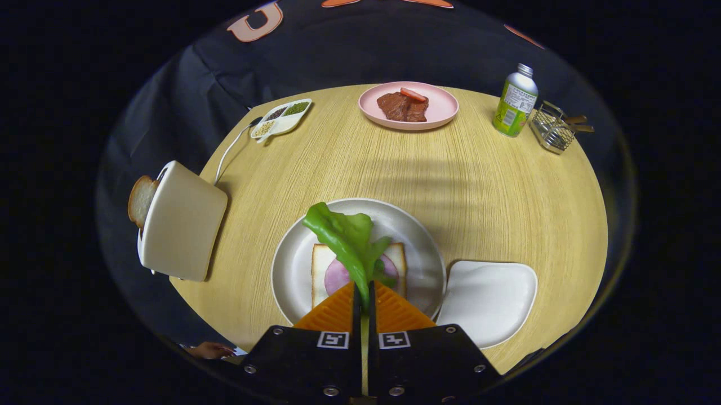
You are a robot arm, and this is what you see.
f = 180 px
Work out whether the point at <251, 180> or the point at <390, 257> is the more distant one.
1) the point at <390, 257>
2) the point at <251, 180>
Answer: 2
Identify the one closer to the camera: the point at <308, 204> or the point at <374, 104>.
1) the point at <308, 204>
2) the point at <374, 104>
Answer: 1
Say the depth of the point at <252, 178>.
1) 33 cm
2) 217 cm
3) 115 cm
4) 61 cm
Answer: 1
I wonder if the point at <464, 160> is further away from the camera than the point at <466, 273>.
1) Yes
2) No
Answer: 1
